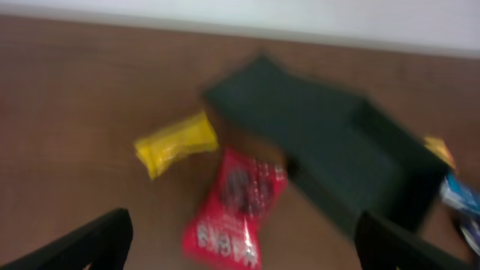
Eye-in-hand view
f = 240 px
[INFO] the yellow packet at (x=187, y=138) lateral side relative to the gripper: Left
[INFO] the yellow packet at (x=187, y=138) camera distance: 16 inches
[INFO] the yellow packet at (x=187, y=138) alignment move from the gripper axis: 3 inches left and 4 inches down
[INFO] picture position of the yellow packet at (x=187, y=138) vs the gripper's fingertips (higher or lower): Higher
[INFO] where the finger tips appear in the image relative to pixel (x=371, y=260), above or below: Above
